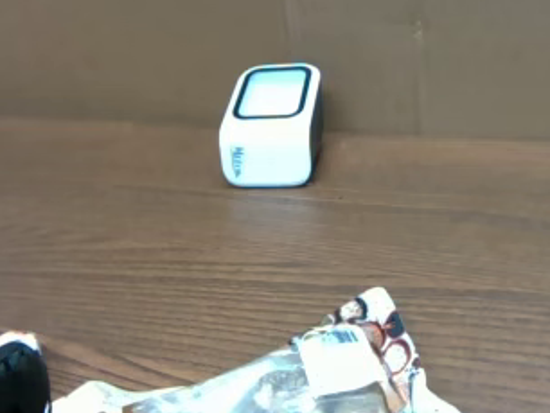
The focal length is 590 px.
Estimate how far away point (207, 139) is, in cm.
70.3
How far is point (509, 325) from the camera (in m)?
0.362
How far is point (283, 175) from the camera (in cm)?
55.7
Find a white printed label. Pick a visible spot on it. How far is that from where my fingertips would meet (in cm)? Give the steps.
Where the fingertips would meet: at (327, 375), depth ≈ 9.5 cm
White printed label: at (340, 360), depth ≈ 30.9 cm
Forward = object depth - fingertip depth = 30.9 - 9.5 = 21.4 cm
Right of the fingertips ≈ 0.6 cm
Down from the fingertips ≈ 7.1 cm
Distance = √(forward² + right² + down²) = √(21.4² + 0.6² + 7.1²) = 22.6 cm
